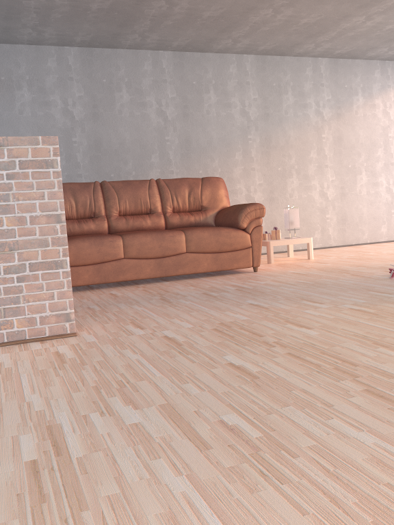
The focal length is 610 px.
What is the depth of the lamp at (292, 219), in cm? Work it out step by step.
Endpoints: (293, 207), (294, 236)
Actual size ≈ 33.4 cm
Size in pixels = sqrt((294 - 293)^2 + (236 - 207)^2) = 29 px
Distance from the camera = focal length * actual size / size in pixels = 610 * 33.4 / 29 = 702.6 cm
